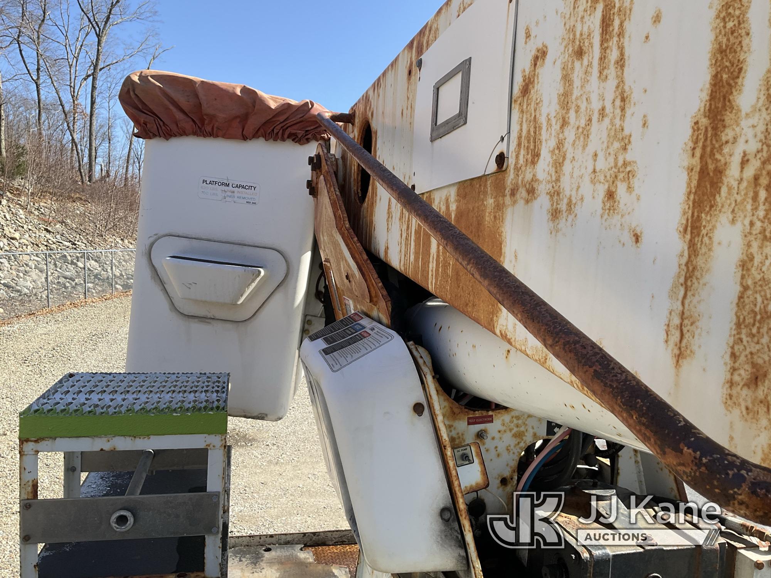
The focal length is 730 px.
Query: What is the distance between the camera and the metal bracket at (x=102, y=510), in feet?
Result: 6.0
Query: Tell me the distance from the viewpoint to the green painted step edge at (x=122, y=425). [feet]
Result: 6.2
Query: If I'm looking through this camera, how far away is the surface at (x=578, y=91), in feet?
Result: 4.1
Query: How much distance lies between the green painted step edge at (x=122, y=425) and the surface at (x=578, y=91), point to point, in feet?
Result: 4.5
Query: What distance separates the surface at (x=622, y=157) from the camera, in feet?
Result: 3.8
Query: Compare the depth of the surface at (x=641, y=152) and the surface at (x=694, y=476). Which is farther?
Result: surface at (x=641, y=152)
